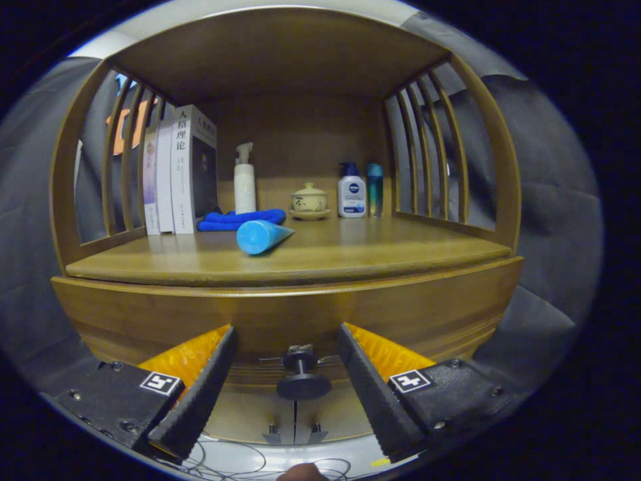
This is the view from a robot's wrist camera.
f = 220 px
Along the camera's viewing axis, the countertop @ (375, 257) is 6.8 in out.
Point (438, 268) appears at a camera distance of 6.3 in.
Between point (379, 324) and point (135, 144), the one that lies farther from the camera is point (135, 144).
The photo places point (277, 218) at a depth of 14.9 in.
